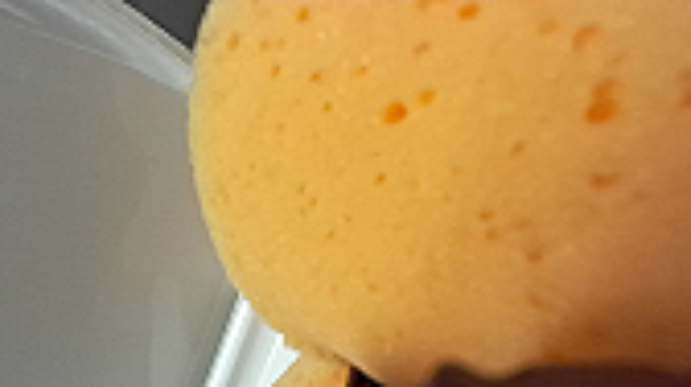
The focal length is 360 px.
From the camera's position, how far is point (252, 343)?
0.236 m
